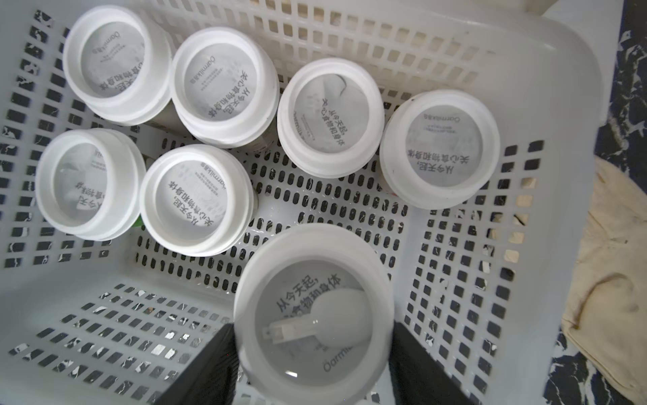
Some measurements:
How far does the hand need to go straight ahead to be even with the white slotted basket at (x=104, y=305)? Roughly is fine. Use a full sentence.
Along the tool axis, the white slotted basket at (x=104, y=305) sits beyond the tool tip by 68 millimetres.
Where is the small white-lidded yogurt cup at (x=91, y=169) left-right relative to the gripper fingers, and how far? Roughly is fine. Use a full sentence.
The left/right displacement of the small white-lidded yogurt cup at (x=91, y=169) relative to the tool tip is 155 millimetres left.
Sideways adjustment for the white slotted basket at (x=104, y=305)? Roughly is fine. Use a full sentence.
The horizontal offset in the image from the tool tip to the white slotted basket at (x=104, y=305) is 173 millimetres left.
how much further does the gripper need to advance to be level with the small white-lidded yogurt cup at (x=91, y=169)
Roughly is fine. Use a full sentence.
Measured along the approach axis, the fingertips are short of the small white-lidded yogurt cup at (x=91, y=169) by 87 millimetres.
In the wrist camera, up or down from the end effector centerline, how far is the small white-lidded yogurt cup at (x=91, y=169)? Roughly is fine. Use a full sentence.
To bring the jaws onto the small white-lidded yogurt cup at (x=91, y=169) vertically in the wrist view, the gripper should travel 38 millimetres up.
